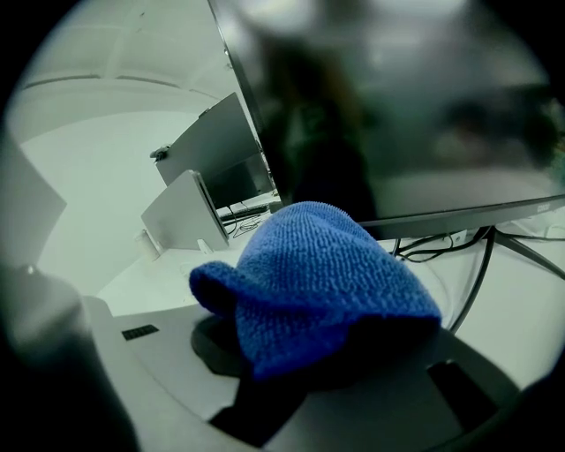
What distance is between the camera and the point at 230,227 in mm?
589

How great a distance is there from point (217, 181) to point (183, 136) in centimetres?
26.4

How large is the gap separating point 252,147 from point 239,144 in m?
0.051

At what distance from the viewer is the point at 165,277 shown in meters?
0.372

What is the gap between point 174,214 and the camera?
40.3cm

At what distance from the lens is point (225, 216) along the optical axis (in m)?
0.745

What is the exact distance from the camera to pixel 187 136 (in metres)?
0.415

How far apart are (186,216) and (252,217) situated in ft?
0.954

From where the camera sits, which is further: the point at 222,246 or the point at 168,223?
the point at 168,223

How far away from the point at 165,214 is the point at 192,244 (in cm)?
17.5

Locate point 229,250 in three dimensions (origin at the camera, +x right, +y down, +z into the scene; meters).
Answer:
(-0.181, 0.081, 0.398)

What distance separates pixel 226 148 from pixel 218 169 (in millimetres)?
91

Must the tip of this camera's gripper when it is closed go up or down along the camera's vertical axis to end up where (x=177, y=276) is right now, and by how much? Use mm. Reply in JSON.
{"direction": "down", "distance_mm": 122}

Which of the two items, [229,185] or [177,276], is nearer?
[177,276]

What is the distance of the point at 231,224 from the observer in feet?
2.006

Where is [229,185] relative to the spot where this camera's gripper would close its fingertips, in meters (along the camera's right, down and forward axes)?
(-0.212, -0.204, 0.378)

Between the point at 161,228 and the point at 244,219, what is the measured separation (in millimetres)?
449

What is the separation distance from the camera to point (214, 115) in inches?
13.88

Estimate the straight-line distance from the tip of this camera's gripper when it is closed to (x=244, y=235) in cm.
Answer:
37.7

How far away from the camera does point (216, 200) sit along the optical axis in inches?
21.15

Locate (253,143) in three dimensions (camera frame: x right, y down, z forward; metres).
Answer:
(-0.105, -0.262, 0.387)

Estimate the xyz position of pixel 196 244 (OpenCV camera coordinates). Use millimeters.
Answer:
(-343, 78, 450)

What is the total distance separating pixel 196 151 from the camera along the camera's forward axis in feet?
1.459
